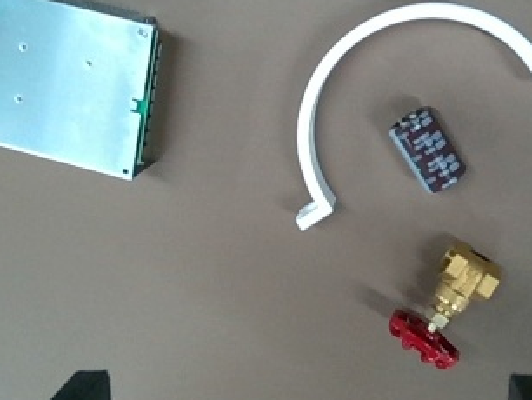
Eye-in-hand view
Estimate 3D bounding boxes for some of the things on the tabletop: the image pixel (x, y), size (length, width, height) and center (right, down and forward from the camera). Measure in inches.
- brass valve: [466, 277]; [2.2, 1.4, 1.1]; [4.8, 2.2, 17.0] in

